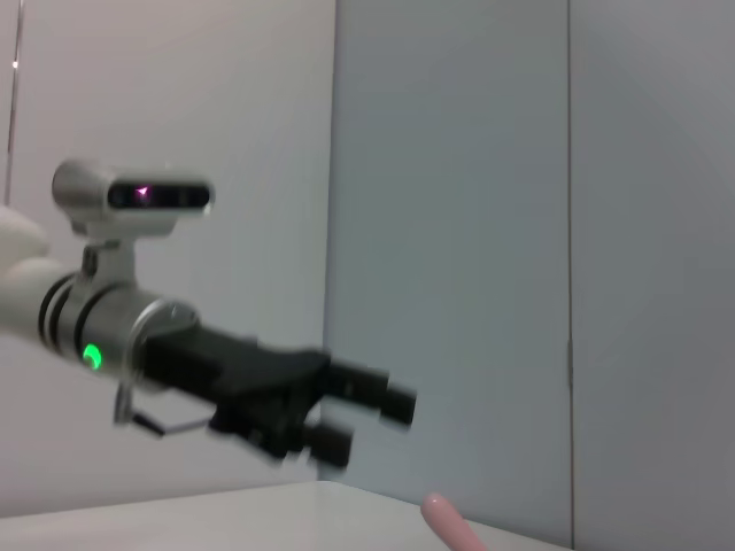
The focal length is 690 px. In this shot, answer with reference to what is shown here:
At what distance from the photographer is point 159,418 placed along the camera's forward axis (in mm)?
810

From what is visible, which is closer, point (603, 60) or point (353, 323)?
point (603, 60)

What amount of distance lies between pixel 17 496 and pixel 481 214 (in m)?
0.567

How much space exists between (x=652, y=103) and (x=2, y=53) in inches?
25.41

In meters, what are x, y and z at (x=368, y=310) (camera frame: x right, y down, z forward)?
(-0.009, 0.044, 0.905)

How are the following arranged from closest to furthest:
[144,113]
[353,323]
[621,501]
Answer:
[621,501] → [144,113] → [353,323]

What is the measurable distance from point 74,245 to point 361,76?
0.439 meters

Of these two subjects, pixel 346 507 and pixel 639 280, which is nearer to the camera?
pixel 639 280

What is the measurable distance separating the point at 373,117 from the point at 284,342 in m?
0.324

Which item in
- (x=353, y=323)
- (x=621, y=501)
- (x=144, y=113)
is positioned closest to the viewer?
(x=621, y=501)

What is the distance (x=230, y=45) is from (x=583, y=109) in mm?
459

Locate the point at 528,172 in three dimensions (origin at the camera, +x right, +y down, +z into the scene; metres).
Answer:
(0.163, -0.111, 0.738)

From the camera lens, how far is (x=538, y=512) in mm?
693

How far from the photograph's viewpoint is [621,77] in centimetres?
67.0

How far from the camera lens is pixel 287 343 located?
0.923m

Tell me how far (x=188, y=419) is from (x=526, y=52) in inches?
22.44

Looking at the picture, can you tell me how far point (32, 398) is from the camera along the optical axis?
2.376 ft

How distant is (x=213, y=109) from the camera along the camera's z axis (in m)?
0.874

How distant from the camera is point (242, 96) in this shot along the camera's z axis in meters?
0.902

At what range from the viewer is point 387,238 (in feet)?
2.921

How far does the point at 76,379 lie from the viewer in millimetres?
752

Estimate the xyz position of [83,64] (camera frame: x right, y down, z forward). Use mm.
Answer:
(-322, -234, 774)

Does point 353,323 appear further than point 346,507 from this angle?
Yes
